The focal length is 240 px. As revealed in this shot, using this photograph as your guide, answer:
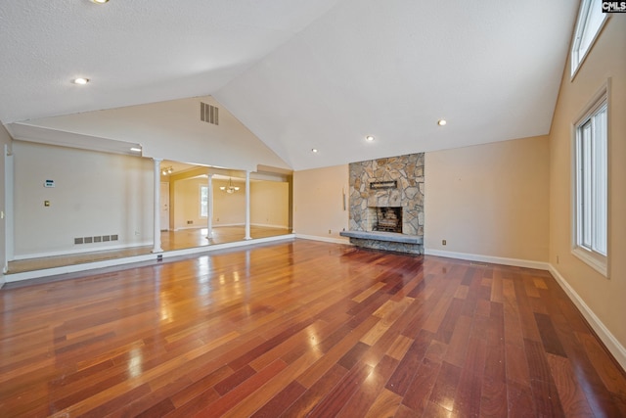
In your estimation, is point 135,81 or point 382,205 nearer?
point 135,81

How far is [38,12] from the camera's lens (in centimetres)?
168

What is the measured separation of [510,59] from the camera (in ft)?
10.7

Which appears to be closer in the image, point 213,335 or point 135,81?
point 213,335

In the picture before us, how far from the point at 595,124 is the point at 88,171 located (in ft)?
28.0

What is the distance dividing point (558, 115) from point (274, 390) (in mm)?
5365

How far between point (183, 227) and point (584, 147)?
1115cm

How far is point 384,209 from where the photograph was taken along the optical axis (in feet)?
22.6

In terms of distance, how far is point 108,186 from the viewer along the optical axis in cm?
558

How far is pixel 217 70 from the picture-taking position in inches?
158

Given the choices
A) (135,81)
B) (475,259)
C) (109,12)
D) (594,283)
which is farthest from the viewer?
(475,259)

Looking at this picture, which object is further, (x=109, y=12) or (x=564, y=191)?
(x=564, y=191)

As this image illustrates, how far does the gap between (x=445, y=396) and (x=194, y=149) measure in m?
6.43

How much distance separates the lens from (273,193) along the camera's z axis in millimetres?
10977

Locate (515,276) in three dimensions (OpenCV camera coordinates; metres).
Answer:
(3.36, 1.12, 3.94)

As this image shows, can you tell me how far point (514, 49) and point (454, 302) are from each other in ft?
11.1

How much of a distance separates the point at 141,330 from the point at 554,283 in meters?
5.44

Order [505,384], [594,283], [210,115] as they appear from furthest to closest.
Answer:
[210,115], [594,283], [505,384]

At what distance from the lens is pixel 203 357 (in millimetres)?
1864

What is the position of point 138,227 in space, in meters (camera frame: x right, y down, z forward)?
(-4.44, 0.47, 6.06)

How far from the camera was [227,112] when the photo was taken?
6.45 metres

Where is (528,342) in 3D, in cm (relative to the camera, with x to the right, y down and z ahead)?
(189, 117, 209)

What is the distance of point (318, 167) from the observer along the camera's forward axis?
26.0ft
